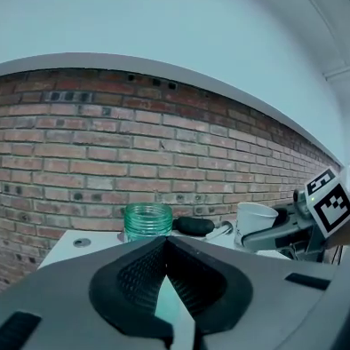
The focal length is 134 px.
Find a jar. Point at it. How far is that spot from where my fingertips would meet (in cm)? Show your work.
Where the fingertips would meet: at (175, 234), depth ≈ 11.0 cm
Jar: at (147, 221), depth ≈ 14.9 cm
Ahead = object depth − fingertip depth = 14.9 − 11.0 = 3.9 cm
Right of the fingertips ≈ -3.0 cm
Down from the fingertips ≈ 0.3 cm
Total distance = √(ahead² + right² + down²) = √(3.9² + (-3.0)² + 0.3²) = 4.9 cm
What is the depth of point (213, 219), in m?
0.671
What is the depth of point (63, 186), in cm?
46.8
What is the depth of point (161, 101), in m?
0.561
